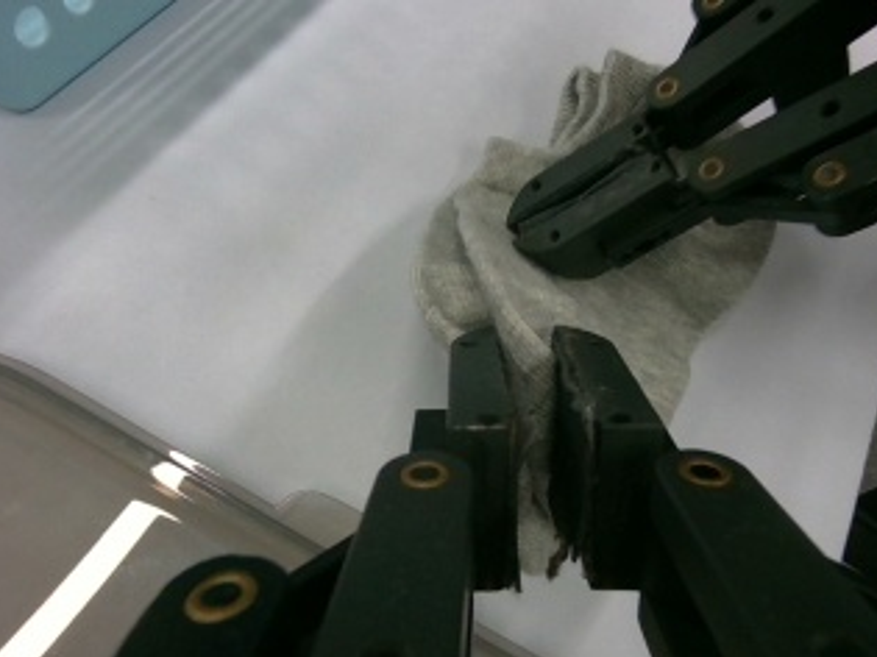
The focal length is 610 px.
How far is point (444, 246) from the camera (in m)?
0.161
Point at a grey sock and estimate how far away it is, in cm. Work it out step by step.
Position in the image: (650, 304)
Opposite edges: (445, 200), (680, 392)
Span in the image = sqrt((680 - 445)^2 + (392 - 200)^2) = 303 px
Physical span ≈ 8.3 cm
Depth = focal length * physical span / span in the image = 610 * 8.3 / 303 = 16.7 cm
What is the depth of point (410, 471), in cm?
6.7
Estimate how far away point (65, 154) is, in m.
0.157
